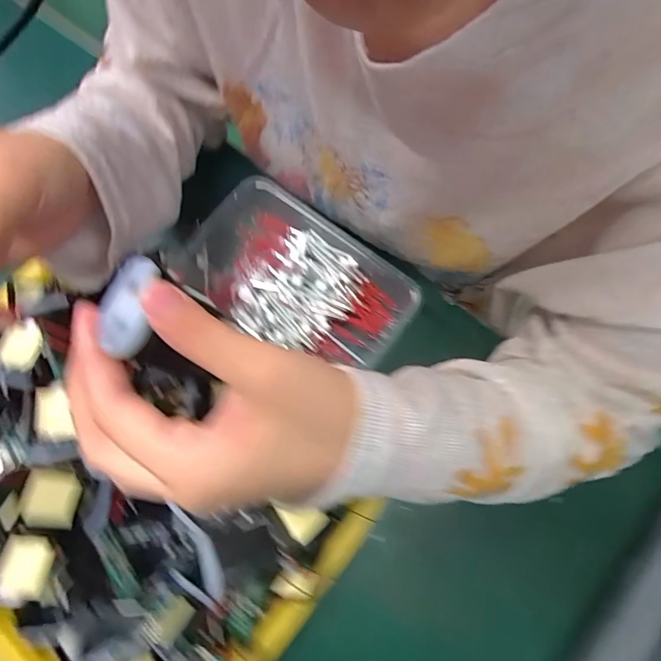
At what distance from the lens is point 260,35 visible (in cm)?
24.6

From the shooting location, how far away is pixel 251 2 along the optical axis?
0.232 m

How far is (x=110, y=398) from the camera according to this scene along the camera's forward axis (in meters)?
0.148

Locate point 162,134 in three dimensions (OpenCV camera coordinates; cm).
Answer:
(-11.4, -13.3, 29.1)

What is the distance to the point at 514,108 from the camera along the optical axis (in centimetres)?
18.6

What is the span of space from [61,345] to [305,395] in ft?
0.694

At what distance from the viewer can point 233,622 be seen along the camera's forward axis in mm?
265

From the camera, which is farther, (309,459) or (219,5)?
(219,5)

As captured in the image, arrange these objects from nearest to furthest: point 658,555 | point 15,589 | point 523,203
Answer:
point 523,203 → point 15,589 → point 658,555

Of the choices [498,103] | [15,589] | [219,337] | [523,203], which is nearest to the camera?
[219,337]

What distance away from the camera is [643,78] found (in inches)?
6.16

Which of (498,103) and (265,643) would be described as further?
(265,643)

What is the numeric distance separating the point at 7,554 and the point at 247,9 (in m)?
0.347

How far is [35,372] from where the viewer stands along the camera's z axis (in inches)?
10.76

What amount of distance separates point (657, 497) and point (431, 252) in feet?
0.797

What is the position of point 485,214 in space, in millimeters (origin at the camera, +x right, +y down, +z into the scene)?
(88, -65, 242)

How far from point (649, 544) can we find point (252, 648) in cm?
27.5

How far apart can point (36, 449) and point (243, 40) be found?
270mm

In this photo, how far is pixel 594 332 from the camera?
22.7 cm

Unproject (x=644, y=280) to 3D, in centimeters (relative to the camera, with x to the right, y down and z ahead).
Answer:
(14.2, -2.3, 19.4)

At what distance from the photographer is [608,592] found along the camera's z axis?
0.973 ft

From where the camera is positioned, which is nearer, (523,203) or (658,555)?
(523,203)

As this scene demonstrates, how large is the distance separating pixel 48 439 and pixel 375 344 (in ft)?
0.746
